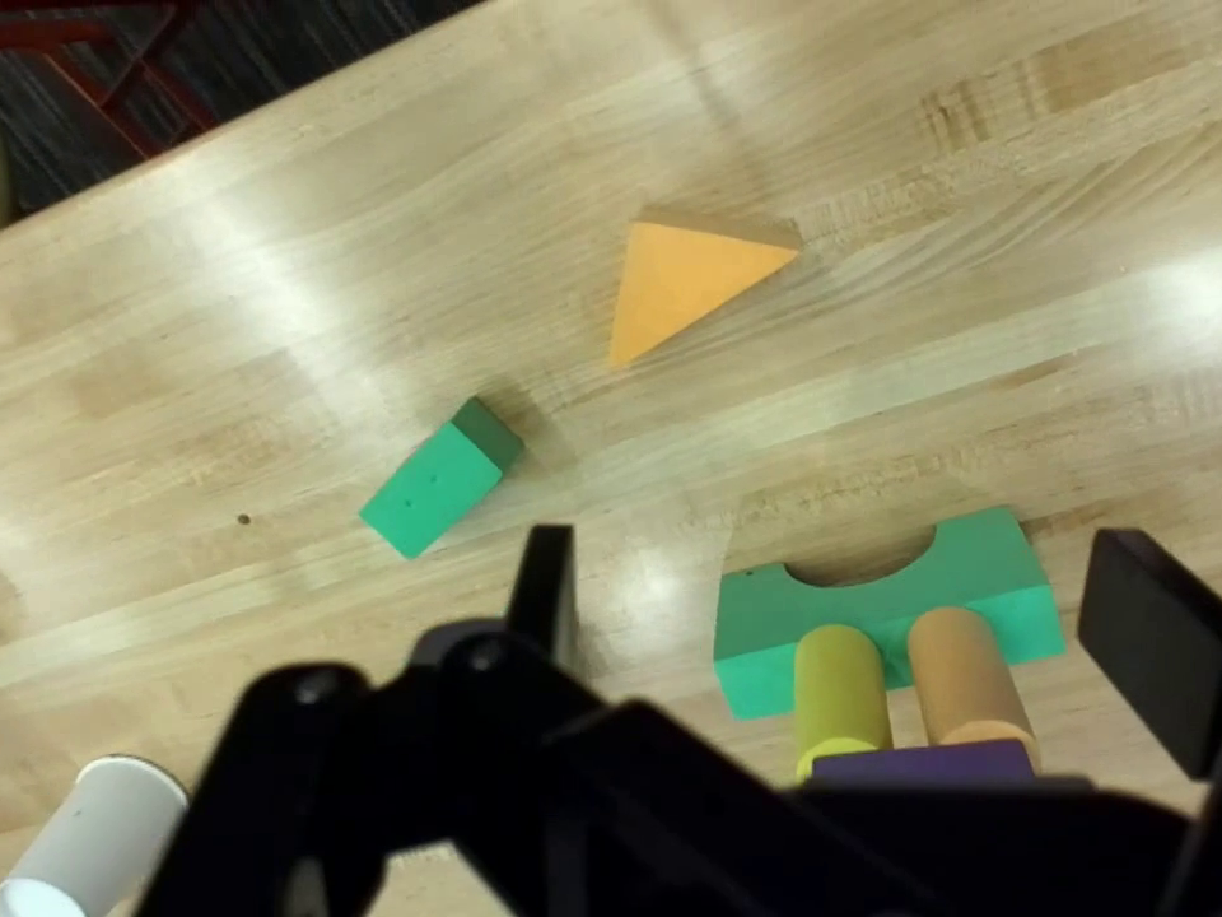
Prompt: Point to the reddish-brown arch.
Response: Not in this picture

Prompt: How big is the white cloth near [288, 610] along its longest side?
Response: Not found

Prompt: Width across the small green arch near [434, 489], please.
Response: 0.039 meters

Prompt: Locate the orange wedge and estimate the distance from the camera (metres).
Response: [680, 283], 0.402 meters

